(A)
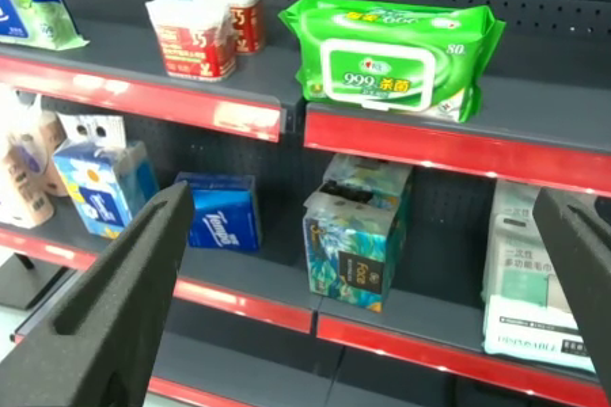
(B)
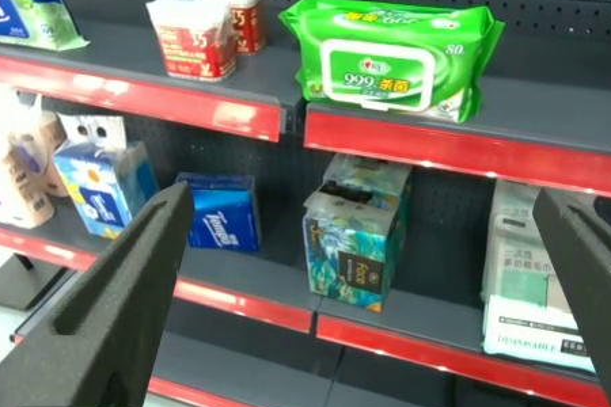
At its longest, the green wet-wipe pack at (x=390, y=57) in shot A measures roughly 7.2 in.
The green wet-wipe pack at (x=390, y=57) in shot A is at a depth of 16.7 in.
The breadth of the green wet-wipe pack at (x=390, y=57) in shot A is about 4.2 in.
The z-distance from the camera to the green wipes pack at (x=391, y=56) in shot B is 16.7 in.
